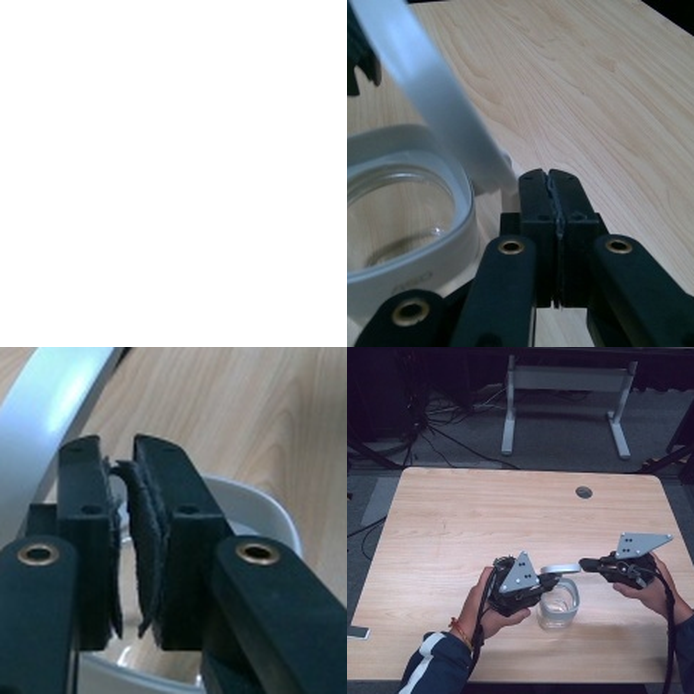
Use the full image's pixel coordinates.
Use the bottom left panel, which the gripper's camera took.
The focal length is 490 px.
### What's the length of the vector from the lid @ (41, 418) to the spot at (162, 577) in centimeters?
4.7 centimeters

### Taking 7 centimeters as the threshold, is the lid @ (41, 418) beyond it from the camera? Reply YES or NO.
YES

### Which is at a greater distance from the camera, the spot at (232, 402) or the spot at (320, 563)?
the spot at (232, 402)

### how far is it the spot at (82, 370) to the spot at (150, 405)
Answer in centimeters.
24.6 centimeters

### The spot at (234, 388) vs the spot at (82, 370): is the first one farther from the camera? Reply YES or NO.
YES

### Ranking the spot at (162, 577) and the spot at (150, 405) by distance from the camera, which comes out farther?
the spot at (150, 405)

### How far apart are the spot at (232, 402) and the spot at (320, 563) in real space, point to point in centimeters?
14.4 centimeters

